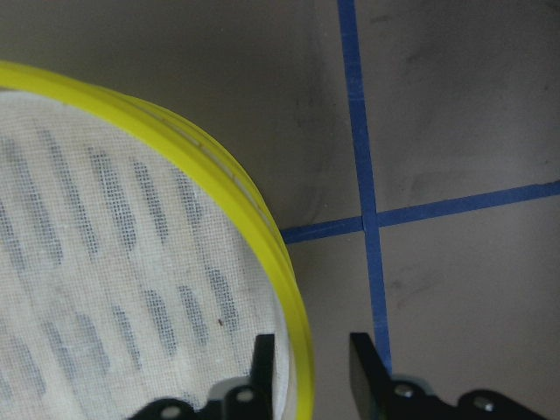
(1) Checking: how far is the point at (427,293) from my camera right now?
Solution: 0.278 metres
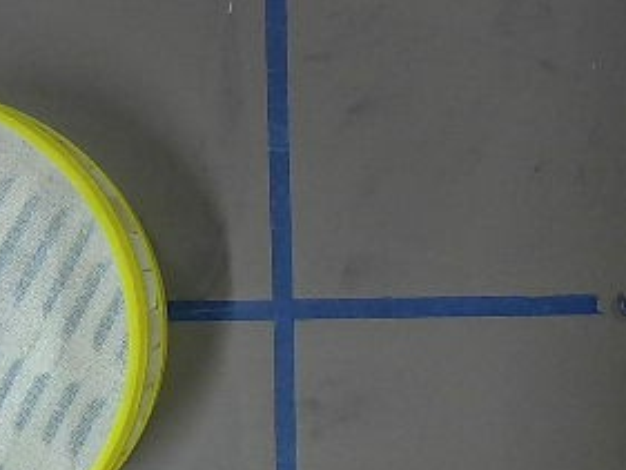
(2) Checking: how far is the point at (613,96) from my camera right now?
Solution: 0.499 metres
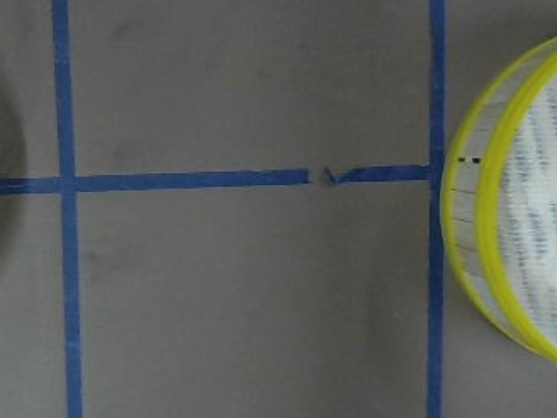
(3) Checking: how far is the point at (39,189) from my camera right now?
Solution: 0.483 metres
